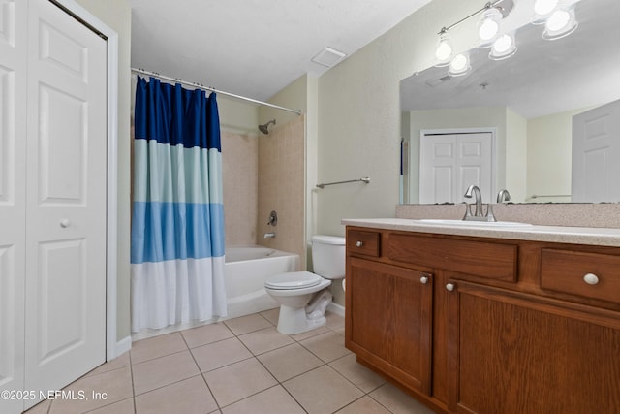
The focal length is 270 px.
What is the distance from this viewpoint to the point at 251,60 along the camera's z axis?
7.66 ft

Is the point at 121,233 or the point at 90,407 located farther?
the point at 121,233

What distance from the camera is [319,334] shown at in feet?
6.40

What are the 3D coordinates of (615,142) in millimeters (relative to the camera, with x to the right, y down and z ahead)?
(1209, -257, 1057)

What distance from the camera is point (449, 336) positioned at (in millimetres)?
1009

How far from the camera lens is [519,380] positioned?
839 millimetres

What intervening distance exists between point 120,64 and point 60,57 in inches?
14.3

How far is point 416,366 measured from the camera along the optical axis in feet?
3.68

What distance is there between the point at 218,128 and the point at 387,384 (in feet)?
6.89

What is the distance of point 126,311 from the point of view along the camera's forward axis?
5.53ft

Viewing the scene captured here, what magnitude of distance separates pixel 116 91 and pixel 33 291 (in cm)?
114

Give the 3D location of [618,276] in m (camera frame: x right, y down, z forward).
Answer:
(0.78, 0.18, 0.68)

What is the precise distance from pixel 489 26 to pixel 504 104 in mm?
402

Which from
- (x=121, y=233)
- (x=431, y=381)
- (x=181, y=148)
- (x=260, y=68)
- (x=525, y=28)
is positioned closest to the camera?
(x=431, y=381)

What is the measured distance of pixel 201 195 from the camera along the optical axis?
82.3 inches

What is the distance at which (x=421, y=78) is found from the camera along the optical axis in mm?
1702

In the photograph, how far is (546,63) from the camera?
4.09 feet

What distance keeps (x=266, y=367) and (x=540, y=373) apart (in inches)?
49.4

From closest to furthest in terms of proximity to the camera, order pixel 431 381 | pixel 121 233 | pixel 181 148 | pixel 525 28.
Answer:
pixel 431 381 → pixel 525 28 → pixel 121 233 → pixel 181 148

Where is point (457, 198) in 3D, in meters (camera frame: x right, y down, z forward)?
(0.85, -0.05, 1.53)

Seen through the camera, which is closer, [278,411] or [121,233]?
[278,411]

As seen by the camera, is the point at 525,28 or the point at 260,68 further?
the point at 260,68

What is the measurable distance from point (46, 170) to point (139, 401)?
1176mm
